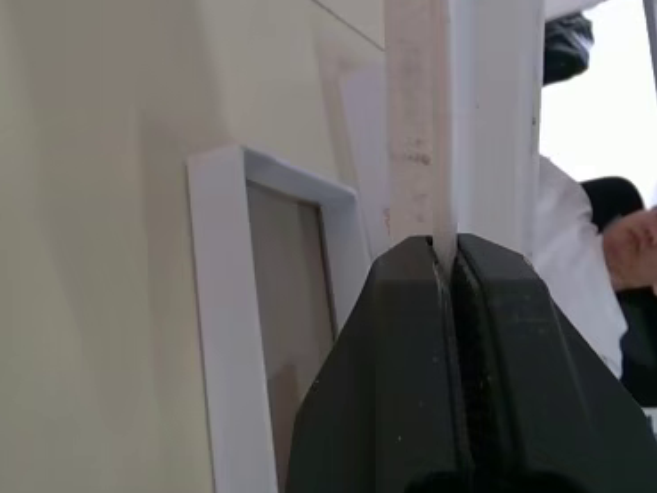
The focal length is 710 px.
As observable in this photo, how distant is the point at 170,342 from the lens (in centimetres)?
20.5

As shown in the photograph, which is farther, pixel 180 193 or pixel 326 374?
pixel 180 193

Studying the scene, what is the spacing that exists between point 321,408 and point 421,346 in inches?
0.44

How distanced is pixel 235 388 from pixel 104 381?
0.156ft

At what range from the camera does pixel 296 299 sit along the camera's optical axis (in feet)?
0.890

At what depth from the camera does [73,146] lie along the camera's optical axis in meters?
0.186

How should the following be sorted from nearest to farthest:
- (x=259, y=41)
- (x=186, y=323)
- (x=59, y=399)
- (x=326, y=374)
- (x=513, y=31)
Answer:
(x=326, y=374) < (x=513, y=31) < (x=59, y=399) < (x=186, y=323) < (x=259, y=41)

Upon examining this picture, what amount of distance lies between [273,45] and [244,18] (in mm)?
22

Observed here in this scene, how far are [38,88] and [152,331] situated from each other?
0.071 meters

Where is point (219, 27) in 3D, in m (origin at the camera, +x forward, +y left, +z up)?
(0.268, 0.042, 0.085)

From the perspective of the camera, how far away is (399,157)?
10.2 centimetres

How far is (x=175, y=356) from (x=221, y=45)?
12.4 centimetres

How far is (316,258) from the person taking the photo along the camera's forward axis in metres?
0.294

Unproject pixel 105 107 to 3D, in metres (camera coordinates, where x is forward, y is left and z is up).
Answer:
(0.201, 0.063, 0.040)

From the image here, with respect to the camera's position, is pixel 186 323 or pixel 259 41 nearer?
pixel 186 323

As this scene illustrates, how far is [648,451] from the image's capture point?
0.063 m

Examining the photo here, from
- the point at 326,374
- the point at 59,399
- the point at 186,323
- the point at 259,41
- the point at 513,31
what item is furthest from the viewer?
the point at 259,41

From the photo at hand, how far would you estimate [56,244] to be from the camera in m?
0.174

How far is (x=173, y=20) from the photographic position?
9.48 inches

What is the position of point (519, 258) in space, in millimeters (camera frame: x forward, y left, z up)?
(86, -24, -2)

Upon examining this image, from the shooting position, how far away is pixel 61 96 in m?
0.186

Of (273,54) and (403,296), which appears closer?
(403,296)

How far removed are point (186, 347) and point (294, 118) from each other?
133mm
